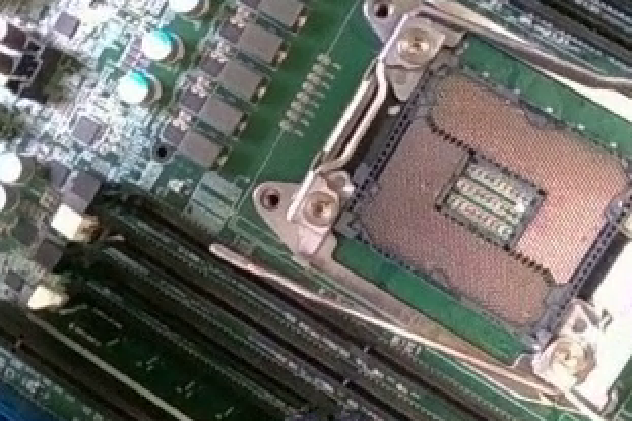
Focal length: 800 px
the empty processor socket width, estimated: 6.0 cm
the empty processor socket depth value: 19.6 cm
